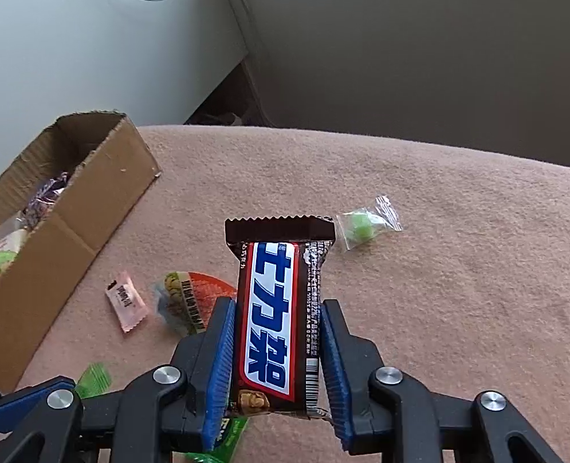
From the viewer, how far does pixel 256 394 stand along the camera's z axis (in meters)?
0.099

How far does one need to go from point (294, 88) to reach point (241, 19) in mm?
200

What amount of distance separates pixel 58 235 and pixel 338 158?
8.36 inches

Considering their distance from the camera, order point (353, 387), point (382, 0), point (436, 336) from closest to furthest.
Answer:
point (353, 387), point (436, 336), point (382, 0)

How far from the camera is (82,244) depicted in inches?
9.45

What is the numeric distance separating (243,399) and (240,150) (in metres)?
0.222

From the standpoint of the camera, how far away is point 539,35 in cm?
40.9

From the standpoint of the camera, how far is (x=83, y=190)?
0.757 feet

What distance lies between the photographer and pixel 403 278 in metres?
0.182

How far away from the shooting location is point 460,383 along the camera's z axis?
14.1 centimetres

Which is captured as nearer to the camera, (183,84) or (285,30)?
(183,84)

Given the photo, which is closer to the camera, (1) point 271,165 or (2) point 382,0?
(1) point 271,165

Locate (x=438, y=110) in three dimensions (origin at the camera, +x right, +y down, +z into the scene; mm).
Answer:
(310, -239, 632)

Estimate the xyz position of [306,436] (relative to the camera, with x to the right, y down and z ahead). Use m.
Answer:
(0.011, 0.097, 0.146)

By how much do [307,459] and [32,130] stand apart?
46.8 cm

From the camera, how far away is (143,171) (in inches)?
11.18

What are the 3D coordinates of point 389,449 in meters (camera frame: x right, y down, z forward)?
(0.023, 0.046, 0.062)

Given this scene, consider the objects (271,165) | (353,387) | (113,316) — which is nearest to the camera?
(353,387)

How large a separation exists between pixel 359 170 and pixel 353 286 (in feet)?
0.290

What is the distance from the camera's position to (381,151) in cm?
24.2

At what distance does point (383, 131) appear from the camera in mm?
745

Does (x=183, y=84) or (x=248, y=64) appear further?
(x=248, y=64)

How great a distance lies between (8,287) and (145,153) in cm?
16.0
